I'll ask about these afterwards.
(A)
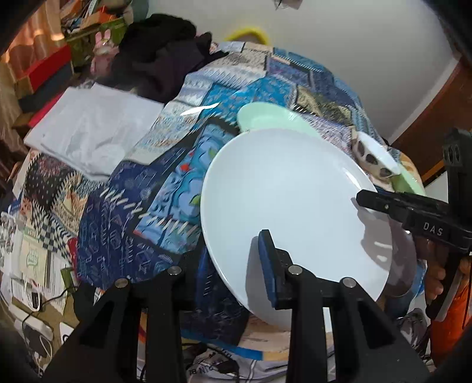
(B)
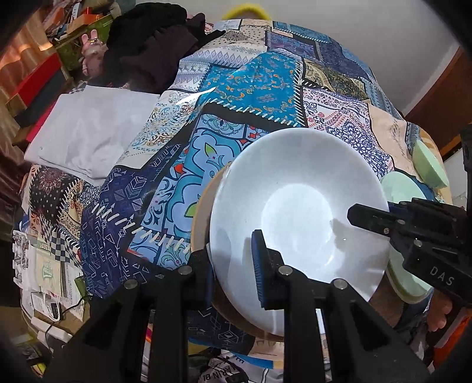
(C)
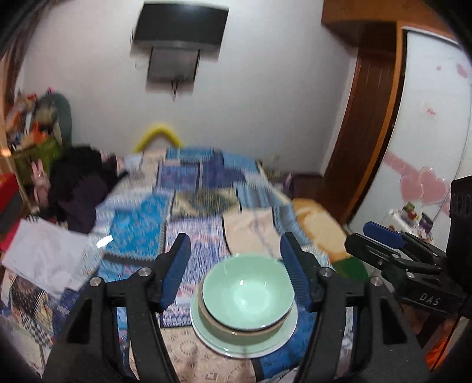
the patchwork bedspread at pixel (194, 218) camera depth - 52.6 cm
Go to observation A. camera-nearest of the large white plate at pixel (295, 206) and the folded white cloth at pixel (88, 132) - The large white plate
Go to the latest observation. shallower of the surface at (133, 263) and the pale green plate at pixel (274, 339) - The pale green plate at pixel (274, 339)
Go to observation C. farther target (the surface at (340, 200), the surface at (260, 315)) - The surface at (340, 200)
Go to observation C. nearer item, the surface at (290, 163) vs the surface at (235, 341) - The surface at (235, 341)
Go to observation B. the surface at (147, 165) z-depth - 20.1 cm
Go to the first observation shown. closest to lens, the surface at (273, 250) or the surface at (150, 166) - The surface at (273, 250)
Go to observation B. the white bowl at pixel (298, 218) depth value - 14.1 cm
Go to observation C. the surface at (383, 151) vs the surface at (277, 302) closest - The surface at (277, 302)
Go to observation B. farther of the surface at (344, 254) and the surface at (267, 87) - The surface at (267, 87)
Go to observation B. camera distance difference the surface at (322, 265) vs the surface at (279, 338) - 4.3 cm
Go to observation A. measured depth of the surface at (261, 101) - 36.4 cm
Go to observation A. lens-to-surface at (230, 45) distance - 61.6 cm
